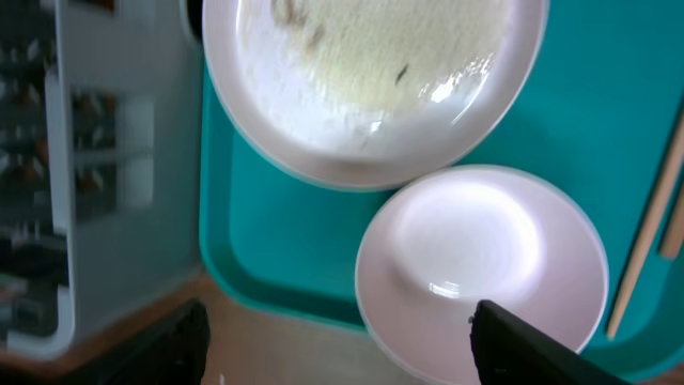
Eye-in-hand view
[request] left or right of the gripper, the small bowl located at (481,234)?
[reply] Right.
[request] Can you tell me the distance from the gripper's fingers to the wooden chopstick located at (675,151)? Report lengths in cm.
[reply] 21 cm.
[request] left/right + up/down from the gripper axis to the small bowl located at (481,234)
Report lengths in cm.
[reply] Right 8 cm and down 4 cm.
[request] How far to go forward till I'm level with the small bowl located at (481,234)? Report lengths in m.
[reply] 0.10 m.
